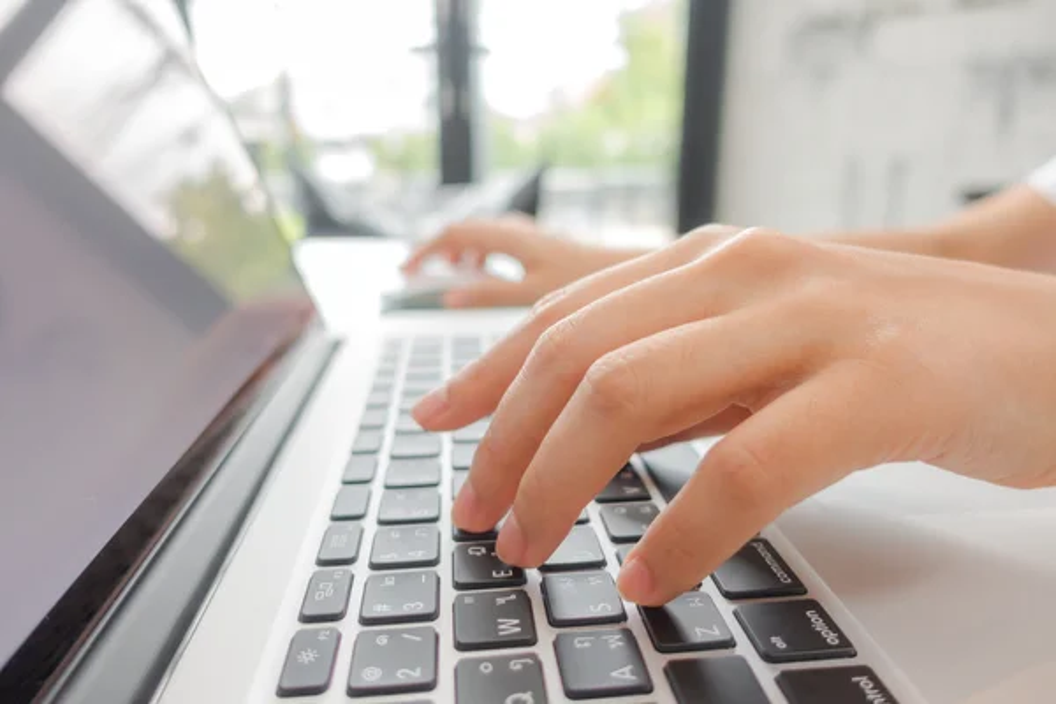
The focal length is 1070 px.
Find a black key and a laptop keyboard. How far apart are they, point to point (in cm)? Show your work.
Black key: pixel (792, 630), depth ≈ 17.0 cm
Laptop keyboard: pixel (530, 601), depth ≈ 18.0 cm
Difference across the image ≈ 4.2 cm
Depth difference = 18.0 - 17.0 = 1.0 cm
Straight-line distance = √(difference across the image² + depth difference²) = √(4.2² + 1.0²) = 4.3 cm
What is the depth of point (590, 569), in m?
0.191
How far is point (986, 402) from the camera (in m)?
0.189
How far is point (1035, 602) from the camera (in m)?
0.181
